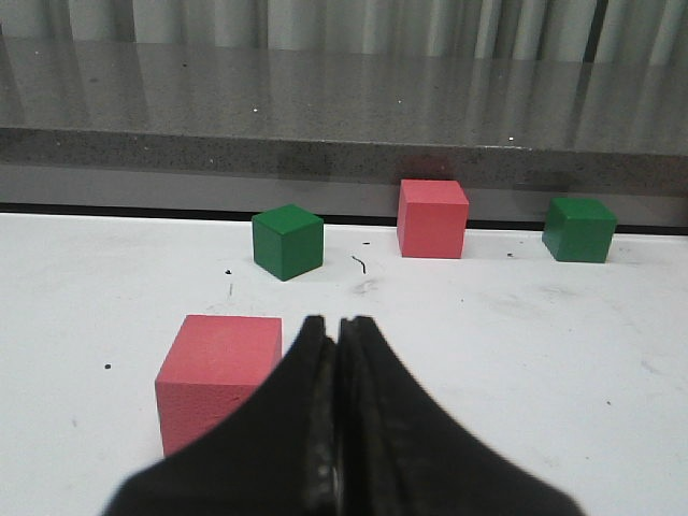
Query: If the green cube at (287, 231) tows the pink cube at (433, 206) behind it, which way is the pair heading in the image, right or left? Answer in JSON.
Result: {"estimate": "left"}
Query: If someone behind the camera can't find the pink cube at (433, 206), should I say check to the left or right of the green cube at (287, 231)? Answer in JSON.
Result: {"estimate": "right"}
